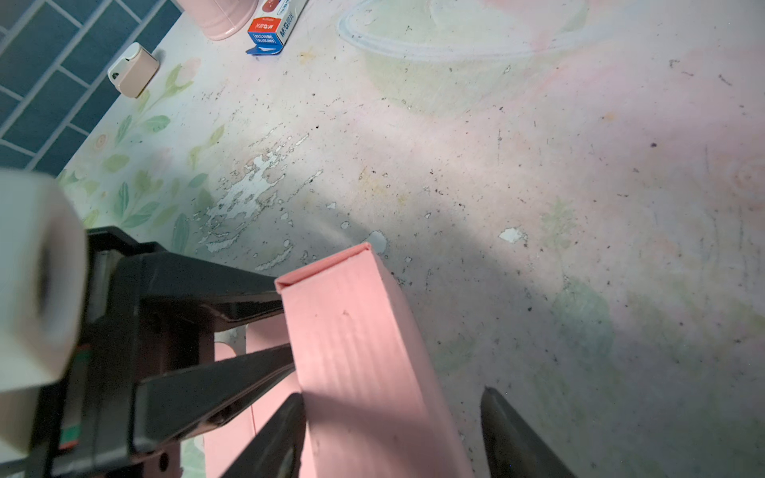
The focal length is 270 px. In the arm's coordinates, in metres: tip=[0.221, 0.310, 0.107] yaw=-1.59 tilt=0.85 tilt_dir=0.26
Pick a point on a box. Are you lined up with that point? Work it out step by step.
Box: pixel (272, 25)
Where the gripper would land if lowered straight down: (386, 404)
Error right in the image ≈ -0.157 m
Error up in the image ≈ 0.348 m
Image right, in the arm's axes = (cos(yaw), sin(yaw)) = (cos(-1.59), sin(-1.59)) = (-0.019, -1.000)
Image up, in the arm's axes = (-sin(yaw), cos(yaw)) = (1.000, -0.019)
Move = error right × image right + error up × image up = -0.157 × (-0.019, -1.000) + 0.348 × (1.000, -0.019) = (0.351, 0.150) m
Target = tip + move = (0.221, 0.310) + (0.351, 0.150) = (0.572, 0.460) m
Length of the move = √(0.351² + 0.150²) = 0.382 m
Lined up (within 0.02 m)? 0.382 ≥ 0.02, so no
